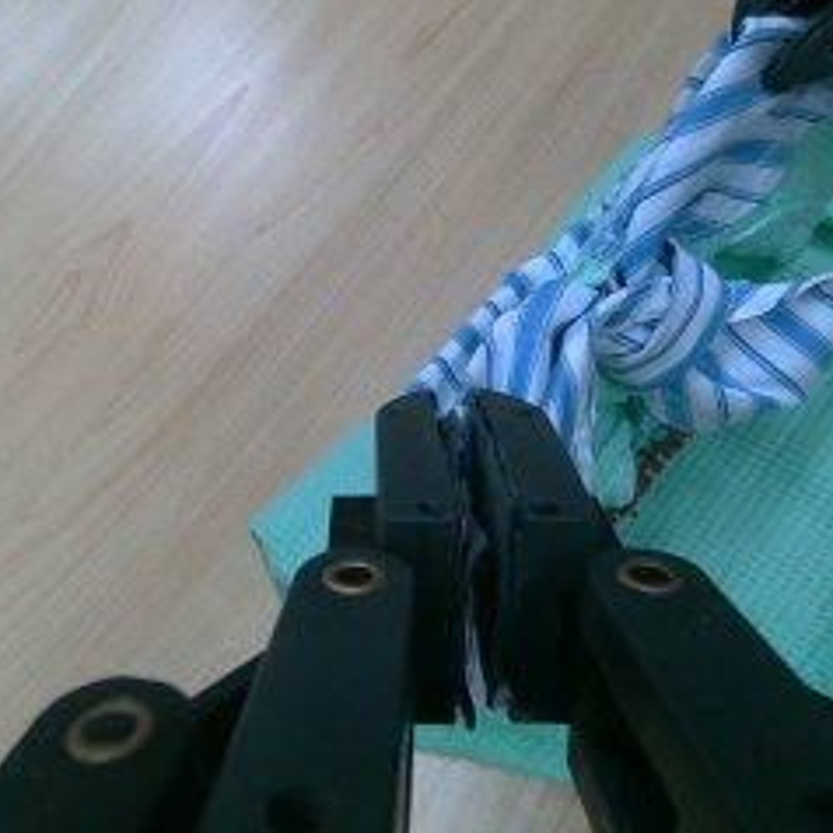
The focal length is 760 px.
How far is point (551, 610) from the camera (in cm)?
7.7
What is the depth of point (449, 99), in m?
0.266
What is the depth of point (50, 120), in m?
0.306
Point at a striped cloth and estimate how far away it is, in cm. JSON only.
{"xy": [614, 309], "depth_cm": 10.2}
